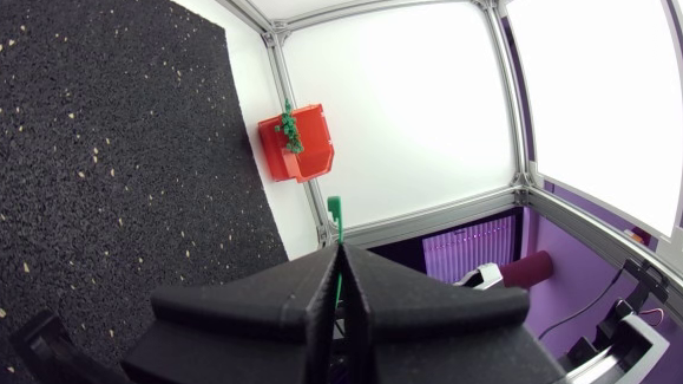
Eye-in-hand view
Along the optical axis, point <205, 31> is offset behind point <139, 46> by 0.141 m.
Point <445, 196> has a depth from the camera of 0.880 m.
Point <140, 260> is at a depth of 0.164 m.
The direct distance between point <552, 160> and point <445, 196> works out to 0.403 m.
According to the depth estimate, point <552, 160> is 0.656 m from the camera.
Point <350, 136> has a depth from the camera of 0.833 m.
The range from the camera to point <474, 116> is 0.792 m.
